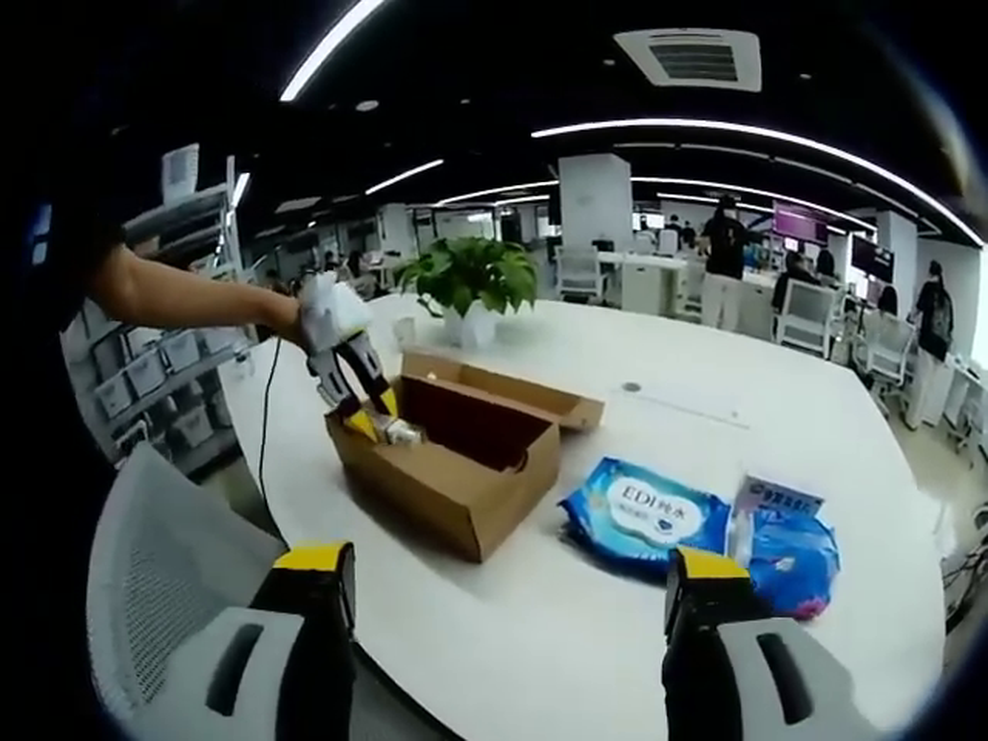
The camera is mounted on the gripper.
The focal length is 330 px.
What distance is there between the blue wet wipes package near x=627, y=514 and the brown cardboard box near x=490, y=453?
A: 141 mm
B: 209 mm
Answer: B: 209 mm
